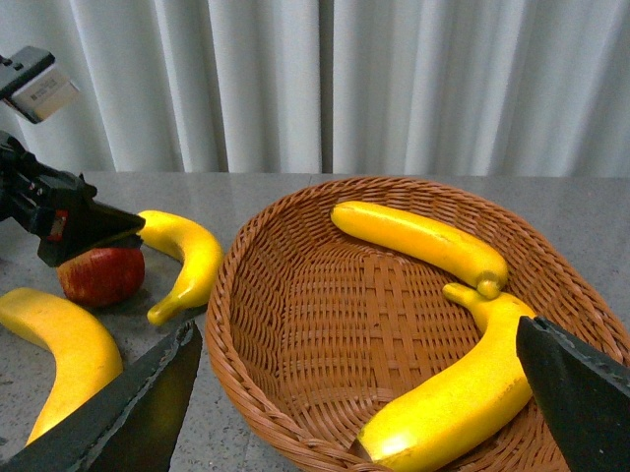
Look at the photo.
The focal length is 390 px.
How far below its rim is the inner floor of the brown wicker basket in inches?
2.2 in

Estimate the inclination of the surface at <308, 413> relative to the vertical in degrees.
87 deg

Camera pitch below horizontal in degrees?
30 deg

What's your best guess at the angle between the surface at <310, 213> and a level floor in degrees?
70 deg

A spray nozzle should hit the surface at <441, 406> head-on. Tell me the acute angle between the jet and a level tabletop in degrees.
86 deg

